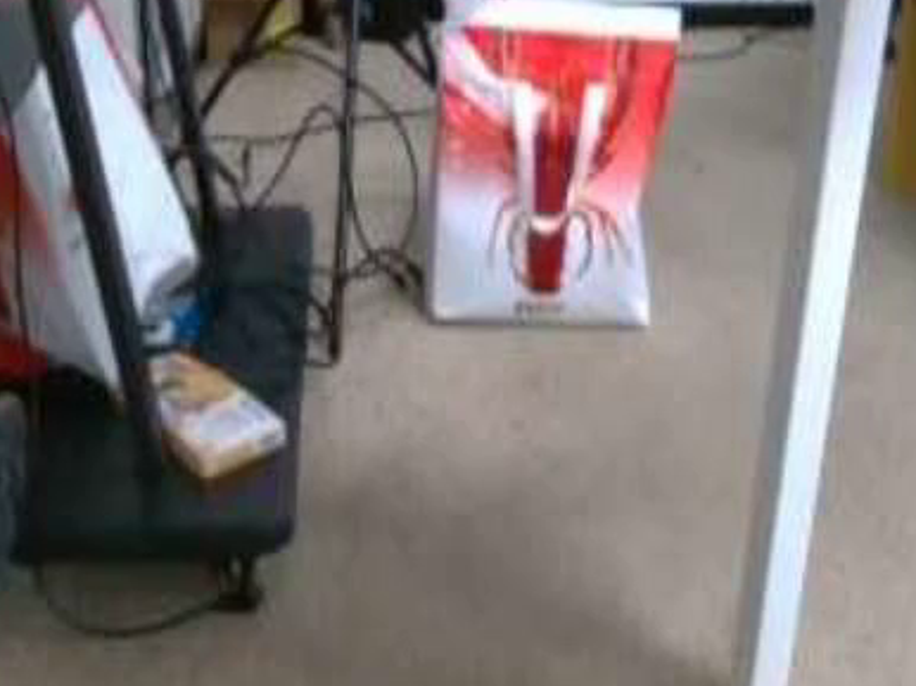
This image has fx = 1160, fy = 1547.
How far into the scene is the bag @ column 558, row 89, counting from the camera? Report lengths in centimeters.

About 140.2 centimeters.

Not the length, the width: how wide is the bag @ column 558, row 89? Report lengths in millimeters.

Around 259 millimeters across.

